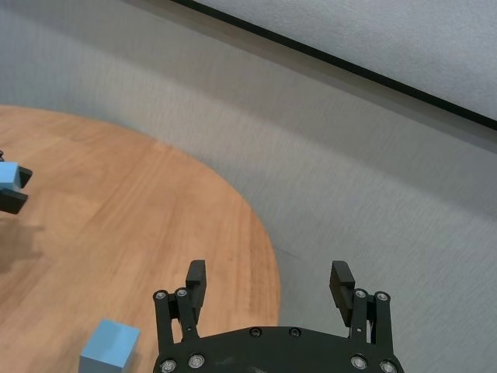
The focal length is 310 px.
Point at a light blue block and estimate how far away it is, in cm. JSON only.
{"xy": [107, 353], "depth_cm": 21.0}
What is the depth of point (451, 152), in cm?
47.1
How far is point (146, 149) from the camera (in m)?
0.548
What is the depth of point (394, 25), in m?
0.413
